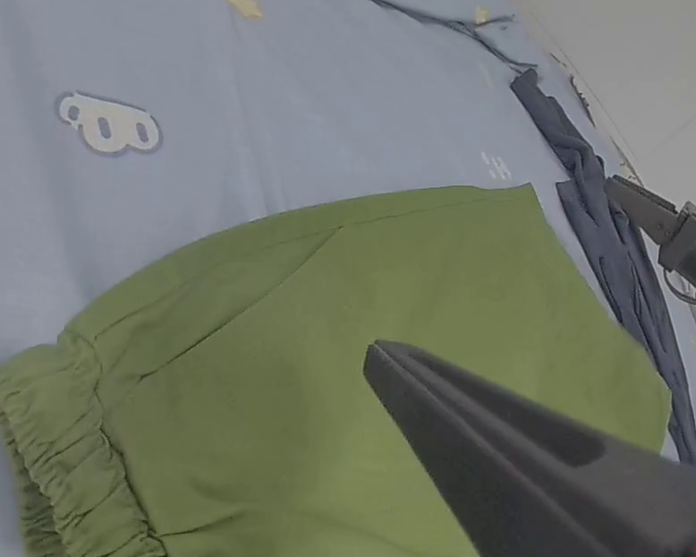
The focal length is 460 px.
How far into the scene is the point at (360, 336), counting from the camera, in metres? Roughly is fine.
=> It's about 0.23 metres away.
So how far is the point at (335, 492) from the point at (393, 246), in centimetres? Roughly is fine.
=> About 14 centimetres.
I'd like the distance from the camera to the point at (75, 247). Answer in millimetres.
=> 153 millimetres.
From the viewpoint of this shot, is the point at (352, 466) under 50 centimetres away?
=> Yes.
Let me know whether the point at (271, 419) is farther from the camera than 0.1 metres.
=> Yes.
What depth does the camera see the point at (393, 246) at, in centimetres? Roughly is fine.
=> 28 centimetres from the camera.
